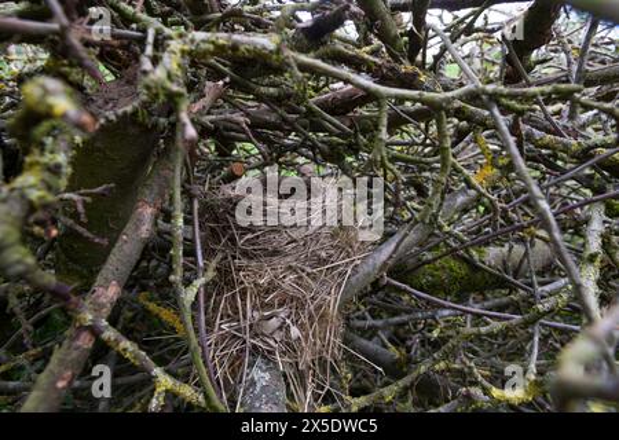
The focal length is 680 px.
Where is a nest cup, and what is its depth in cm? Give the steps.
Location: (275, 294)
Endpoints: (262, 195), (297, 407)
Span in pixels = √((297 - 262)² + (407 - 195)²) = 215 px
Physical span ≈ 19.0 cm
Distance from the camera = focal length · physical span / span in pixels = 680 · 19.0 / 215 = 60.1 cm
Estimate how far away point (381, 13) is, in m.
0.57
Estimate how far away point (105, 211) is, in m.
0.53
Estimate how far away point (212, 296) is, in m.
0.62
